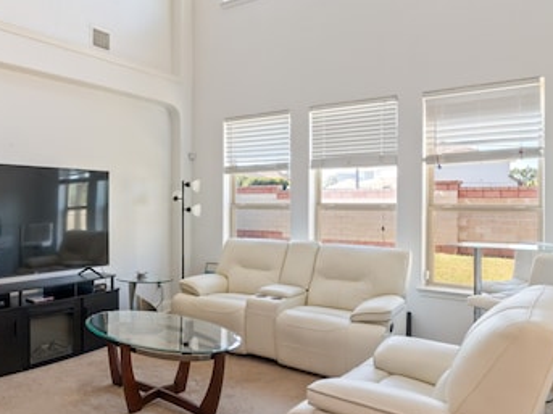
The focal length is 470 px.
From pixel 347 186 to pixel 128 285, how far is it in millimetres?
2602

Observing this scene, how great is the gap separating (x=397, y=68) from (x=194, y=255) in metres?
3.05

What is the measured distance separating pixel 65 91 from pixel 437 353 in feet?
12.8

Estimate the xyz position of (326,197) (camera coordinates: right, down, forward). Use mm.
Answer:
(479, -102, 5112)

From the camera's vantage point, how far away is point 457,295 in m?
4.42

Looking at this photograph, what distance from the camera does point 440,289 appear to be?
453cm

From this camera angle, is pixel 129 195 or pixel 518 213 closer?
pixel 518 213

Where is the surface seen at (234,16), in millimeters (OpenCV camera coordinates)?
(-527, -2250, 5562)

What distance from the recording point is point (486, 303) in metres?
3.27

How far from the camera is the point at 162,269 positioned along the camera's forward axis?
5590mm

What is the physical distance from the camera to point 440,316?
450 centimetres

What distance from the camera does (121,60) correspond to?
187 inches

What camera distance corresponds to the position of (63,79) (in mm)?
4257

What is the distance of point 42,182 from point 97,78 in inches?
51.8

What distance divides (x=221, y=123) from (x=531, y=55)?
119 inches

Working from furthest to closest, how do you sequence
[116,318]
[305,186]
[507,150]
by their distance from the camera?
[305,186]
[507,150]
[116,318]

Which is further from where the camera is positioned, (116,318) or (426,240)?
(426,240)

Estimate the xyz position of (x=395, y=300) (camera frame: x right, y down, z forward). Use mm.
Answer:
(908, 747, 3995)

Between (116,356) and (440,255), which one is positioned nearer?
(116,356)

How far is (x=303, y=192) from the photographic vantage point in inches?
202

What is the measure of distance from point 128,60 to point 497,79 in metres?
3.45

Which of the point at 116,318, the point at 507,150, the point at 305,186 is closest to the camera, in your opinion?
the point at 116,318

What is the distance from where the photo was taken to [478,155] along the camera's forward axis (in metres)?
4.42
